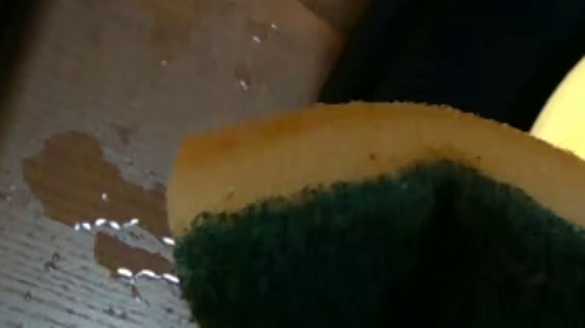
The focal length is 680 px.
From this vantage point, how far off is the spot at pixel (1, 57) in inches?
9.2
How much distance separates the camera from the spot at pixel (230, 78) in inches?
9.2
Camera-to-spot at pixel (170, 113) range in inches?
9.2
